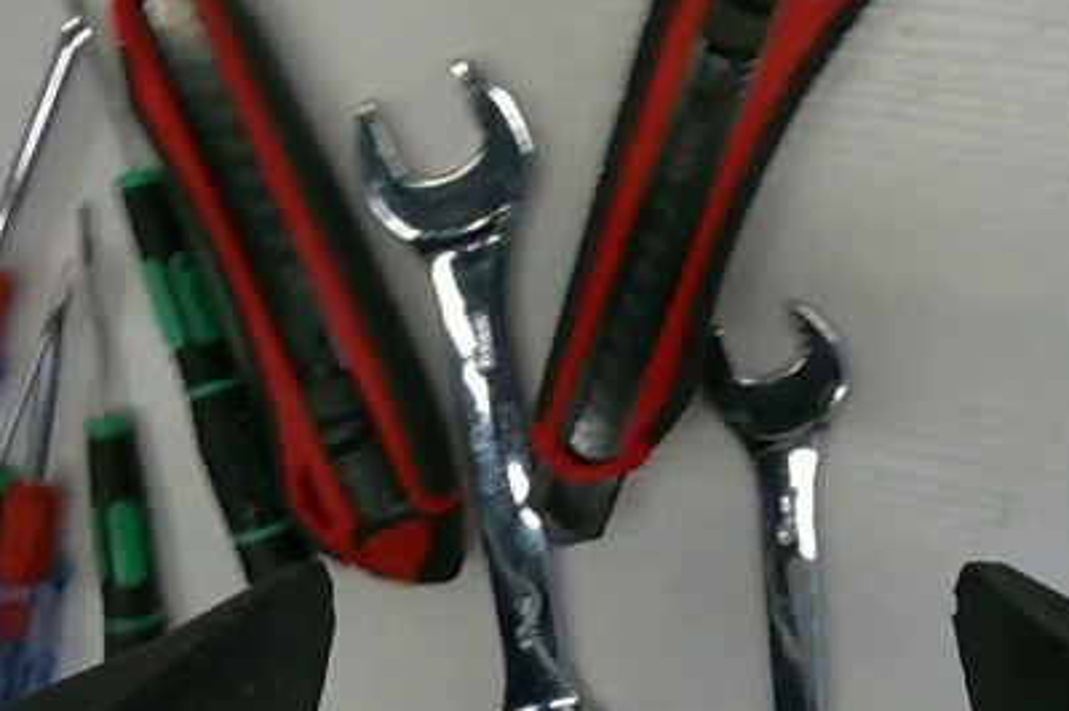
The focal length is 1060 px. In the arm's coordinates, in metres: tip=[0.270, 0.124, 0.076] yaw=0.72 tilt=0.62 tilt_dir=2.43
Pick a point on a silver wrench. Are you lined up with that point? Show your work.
Silver wrench: pixel (779, 415)
Where the gripper would land if lowered straight down: (680, 437)
Error right in the image ≈ 0.022 m
Error up in the image ≈ 0.006 m
Image right, in the arm's axes = (cos(yaw), sin(yaw)) = (cos(0.72), sin(0.72)) = (0.752, 0.659)
Image up, in the arm's axes = (-sin(yaw), cos(yaw)) = (-0.659, 0.752)
Move = error right × image right + error up × image up = 0.022 × (0.752, 0.659) + 0.006 × (-0.659, 0.752) = (0.013, 0.019) m
Goal = tip + move = (0.270, 0.124) + (0.013, 0.019) = (0.283, 0.143) m
Length of the move = √(0.013² + 0.019²) = 0.023 m
Lined up (within 0.02 m)? 0.023 ≥ 0.02, so no
